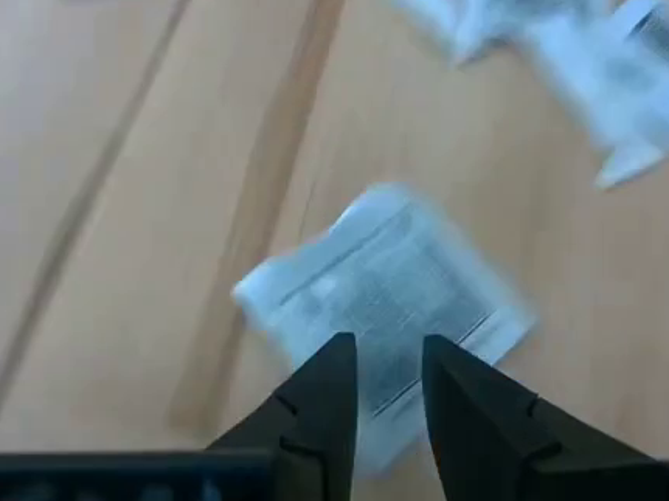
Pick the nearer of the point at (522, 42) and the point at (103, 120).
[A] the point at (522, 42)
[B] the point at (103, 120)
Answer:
[B] the point at (103, 120)
